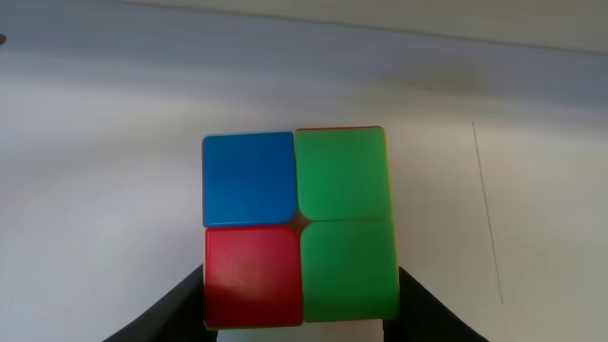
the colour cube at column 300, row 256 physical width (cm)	5
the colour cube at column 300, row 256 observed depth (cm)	8
